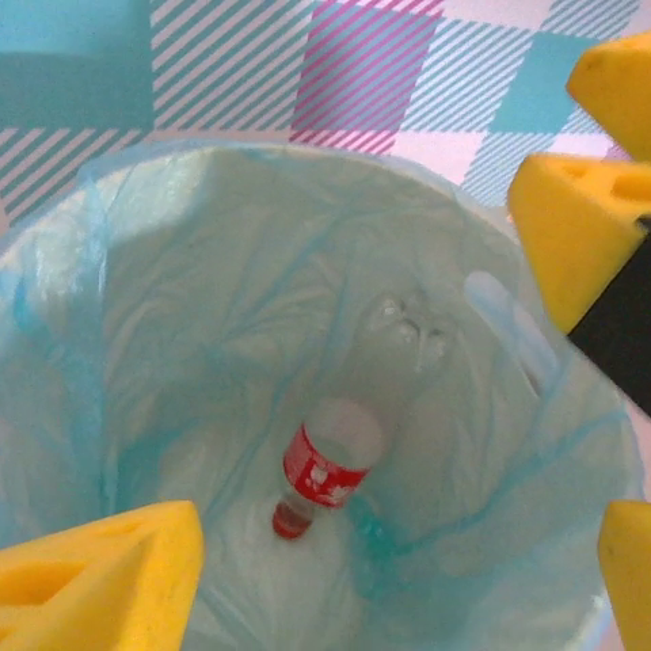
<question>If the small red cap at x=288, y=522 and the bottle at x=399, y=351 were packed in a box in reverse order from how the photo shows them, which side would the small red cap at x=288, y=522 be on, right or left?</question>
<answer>right</answer>
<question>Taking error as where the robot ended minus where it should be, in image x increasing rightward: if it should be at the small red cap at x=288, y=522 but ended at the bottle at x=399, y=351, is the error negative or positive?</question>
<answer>positive</answer>
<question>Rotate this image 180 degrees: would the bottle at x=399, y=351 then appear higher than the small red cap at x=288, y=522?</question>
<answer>no</answer>
